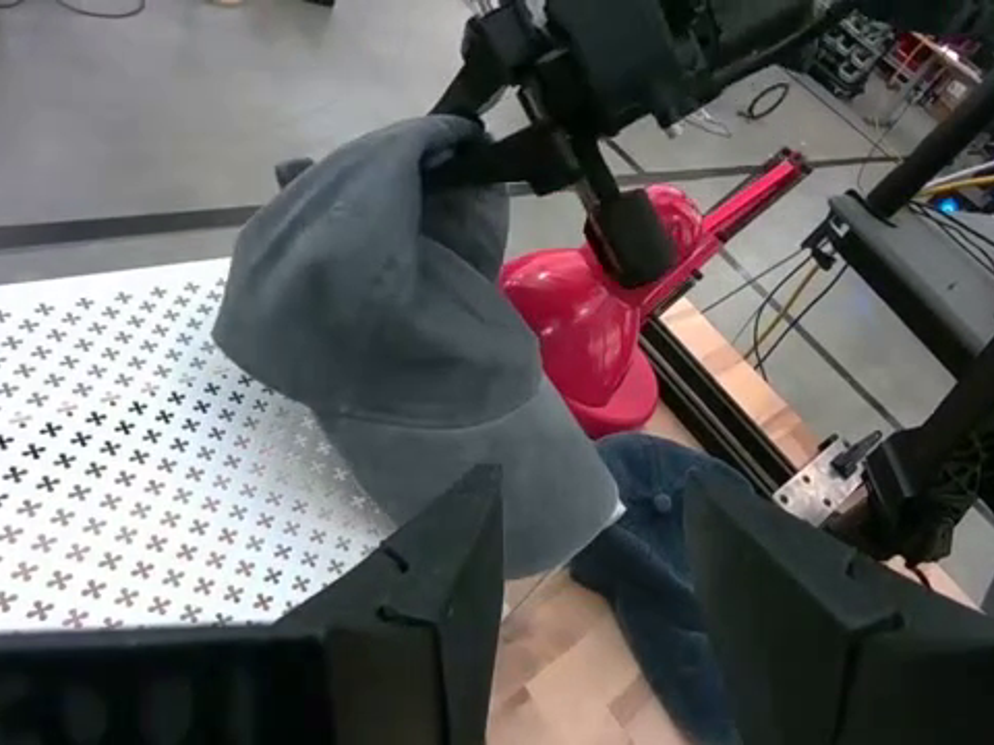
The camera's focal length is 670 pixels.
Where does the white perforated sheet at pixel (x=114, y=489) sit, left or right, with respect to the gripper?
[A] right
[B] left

B

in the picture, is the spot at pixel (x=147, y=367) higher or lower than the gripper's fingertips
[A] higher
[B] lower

A

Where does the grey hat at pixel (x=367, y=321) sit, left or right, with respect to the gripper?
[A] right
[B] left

B

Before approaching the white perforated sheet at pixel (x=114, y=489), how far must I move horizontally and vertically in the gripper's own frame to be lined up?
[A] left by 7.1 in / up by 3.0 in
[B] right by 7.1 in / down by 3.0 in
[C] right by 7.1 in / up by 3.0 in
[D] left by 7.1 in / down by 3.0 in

D

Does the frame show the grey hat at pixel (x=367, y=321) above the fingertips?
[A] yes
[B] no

A

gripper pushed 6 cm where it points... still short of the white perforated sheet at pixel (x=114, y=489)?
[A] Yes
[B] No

A

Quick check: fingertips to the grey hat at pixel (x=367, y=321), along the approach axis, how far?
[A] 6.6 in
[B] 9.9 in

A

